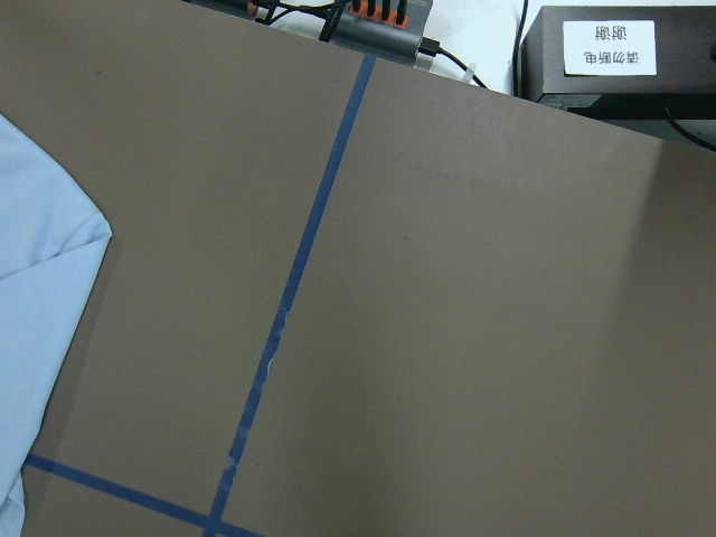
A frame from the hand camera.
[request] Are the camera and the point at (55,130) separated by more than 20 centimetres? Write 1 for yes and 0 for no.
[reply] 1
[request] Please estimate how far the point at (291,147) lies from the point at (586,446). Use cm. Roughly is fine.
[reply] ~33 centimetres
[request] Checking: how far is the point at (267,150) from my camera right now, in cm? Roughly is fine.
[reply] ~43 centimetres
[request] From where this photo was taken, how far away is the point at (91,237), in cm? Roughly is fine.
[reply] ~43 centimetres
